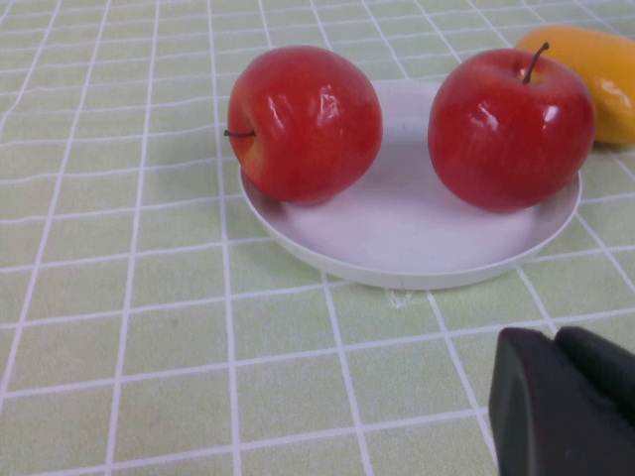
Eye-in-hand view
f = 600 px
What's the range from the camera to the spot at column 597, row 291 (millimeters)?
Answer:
approx. 287 mm
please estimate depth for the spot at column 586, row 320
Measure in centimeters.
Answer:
approx. 27.4 cm
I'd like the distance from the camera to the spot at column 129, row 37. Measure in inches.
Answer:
approx. 20.2 in
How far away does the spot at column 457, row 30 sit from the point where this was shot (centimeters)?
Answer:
approx. 50.4 cm
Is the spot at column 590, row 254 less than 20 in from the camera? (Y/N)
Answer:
Y
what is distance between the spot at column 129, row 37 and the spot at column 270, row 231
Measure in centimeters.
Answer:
approx. 30.6 cm
